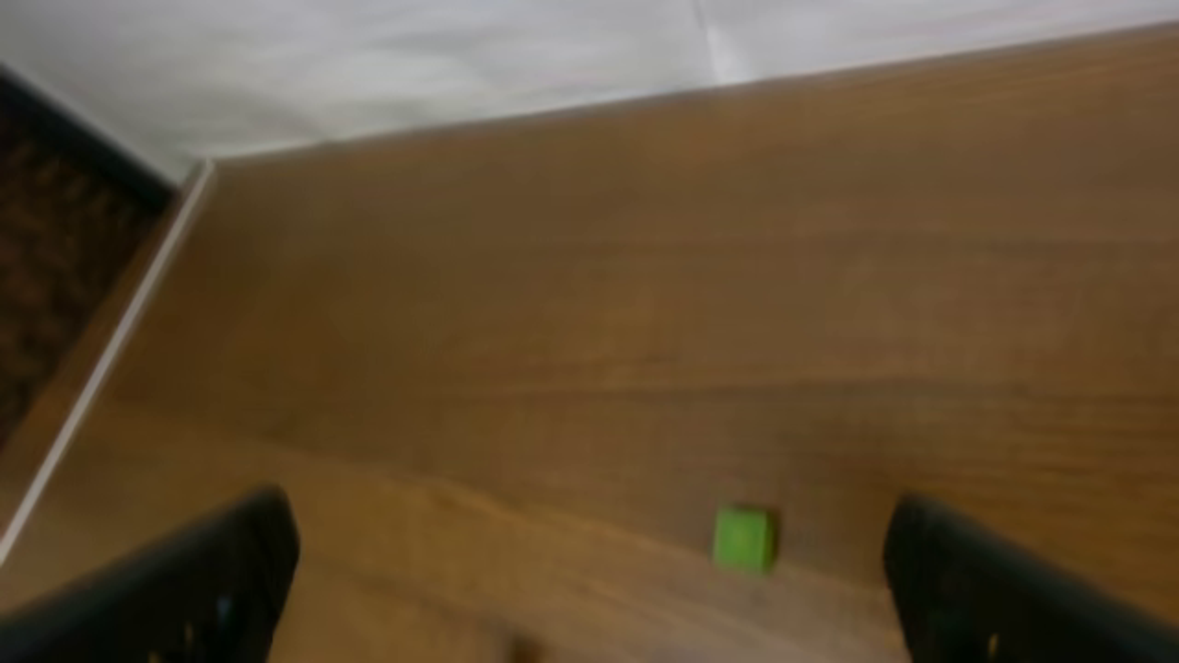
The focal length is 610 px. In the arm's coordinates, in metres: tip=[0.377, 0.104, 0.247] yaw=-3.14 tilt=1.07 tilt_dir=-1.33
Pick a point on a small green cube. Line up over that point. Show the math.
Small green cube: pixel (743, 540)
Where the gripper would land: (794, 639)
Offset right in the image ≈ -0.020 m
Offset up in the image ≈ 0.049 m
Image right, in the arm's axes = (cos(yaw), sin(yaw)) = (cos(-3.14), sin(-3.14)) = (-1.000, -0.002)
Image up, in the arm's axes = (-sin(yaw), cos(yaw)) = (0.002, -1.000)
Move = offset right × image right + offset up × image up = -0.020 × (-1.000, -0.002) + 0.049 × (0.002, -1.000) = (0.020, -0.049) m
New position = tip + move = (0.377, 0.104) + (0.020, -0.049) = (0.397, 0.055) m
Length of the move = √(0.020² + (-0.049)²) = 0.053 m
Lined up before the move (within 0.02 m)? 0.053 ≥ 0.02, so no
